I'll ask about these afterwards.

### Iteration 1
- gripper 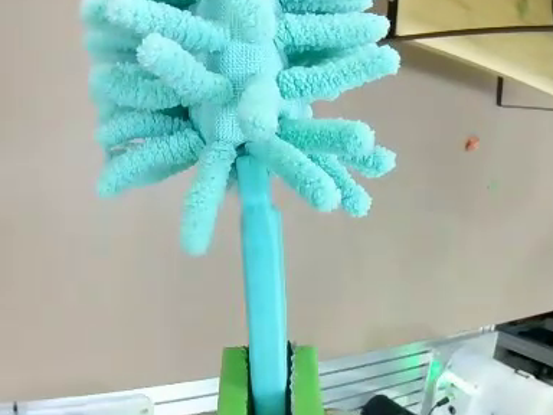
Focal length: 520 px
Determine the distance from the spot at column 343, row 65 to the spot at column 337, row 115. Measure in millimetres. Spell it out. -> Four hundred ninety-nine millimetres
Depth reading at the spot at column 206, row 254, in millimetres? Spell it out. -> Five hundred forty-eight millimetres

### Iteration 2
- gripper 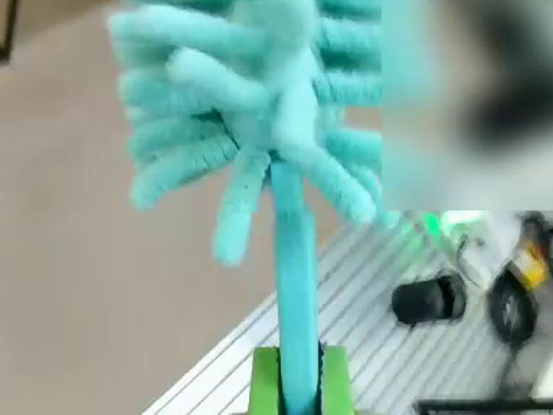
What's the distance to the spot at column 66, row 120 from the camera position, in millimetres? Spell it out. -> Five hundred twenty-four millimetres
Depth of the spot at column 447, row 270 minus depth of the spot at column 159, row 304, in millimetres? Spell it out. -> Four hundred thirty-three millimetres
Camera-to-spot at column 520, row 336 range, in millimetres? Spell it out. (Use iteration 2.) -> Nine hundred eighty-two millimetres
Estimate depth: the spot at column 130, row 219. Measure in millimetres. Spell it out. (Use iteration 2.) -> Five hundred twenty-nine millimetres

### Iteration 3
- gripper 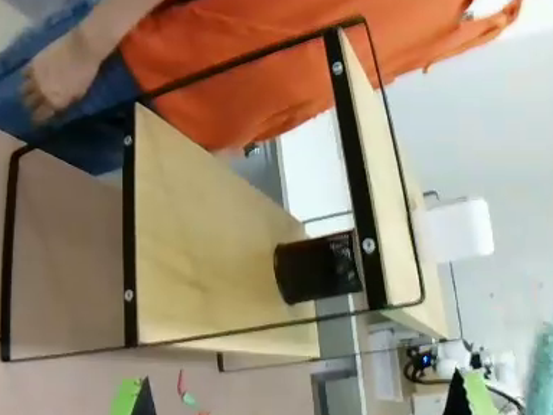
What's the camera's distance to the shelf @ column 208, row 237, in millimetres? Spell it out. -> Four hundred ninety-three millimetres
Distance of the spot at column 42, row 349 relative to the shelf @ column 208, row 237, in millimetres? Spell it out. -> Two hundred millimetres
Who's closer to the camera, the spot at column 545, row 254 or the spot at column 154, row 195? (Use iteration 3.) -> The spot at column 154, row 195
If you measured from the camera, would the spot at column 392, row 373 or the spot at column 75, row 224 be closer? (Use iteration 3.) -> The spot at column 75, row 224
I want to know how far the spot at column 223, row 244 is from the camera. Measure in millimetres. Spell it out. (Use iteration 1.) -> Five hundred fifty-seven millimetres
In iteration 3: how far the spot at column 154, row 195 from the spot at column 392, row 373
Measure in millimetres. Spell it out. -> One thousand nine hundred eighty-nine millimetres
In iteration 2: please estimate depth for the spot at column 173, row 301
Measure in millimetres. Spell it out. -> Five hundred thirty millimetres
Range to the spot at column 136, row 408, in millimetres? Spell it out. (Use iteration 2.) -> Four hundred seventy-four millimetres
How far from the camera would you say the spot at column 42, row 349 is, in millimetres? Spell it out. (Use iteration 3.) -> Four hundred fifty-nine millimetres
